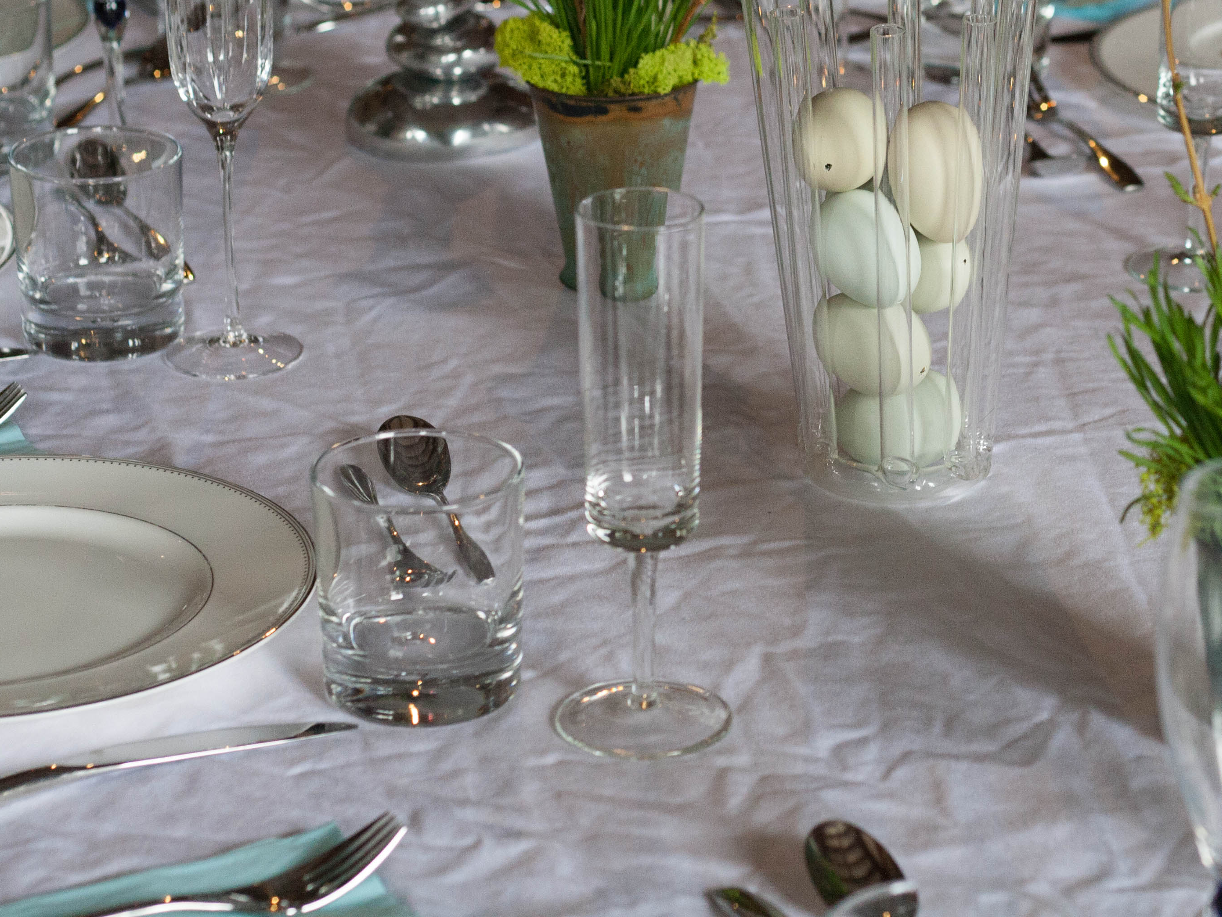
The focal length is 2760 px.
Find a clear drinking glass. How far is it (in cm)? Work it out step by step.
Location: (643, 449)
Edge pixels: (643, 186), (643, 754)
Apparent span = 754 - 186 = 568 px
Actual span ≈ 19.9 cm
Distance from the camera = focal length · actual span / apparent span = 2760 · 19.9 / 568 = 96.7 cm
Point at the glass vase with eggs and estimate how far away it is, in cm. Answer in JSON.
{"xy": [894, 232], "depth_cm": 107.5}
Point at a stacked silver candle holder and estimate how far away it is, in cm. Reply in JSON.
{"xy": [436, 18], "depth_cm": 146.3}
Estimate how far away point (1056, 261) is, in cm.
134.7
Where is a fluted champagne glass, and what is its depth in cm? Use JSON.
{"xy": [221, 30], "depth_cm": 120.7}
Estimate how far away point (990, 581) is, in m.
1.073
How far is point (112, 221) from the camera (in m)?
1.237
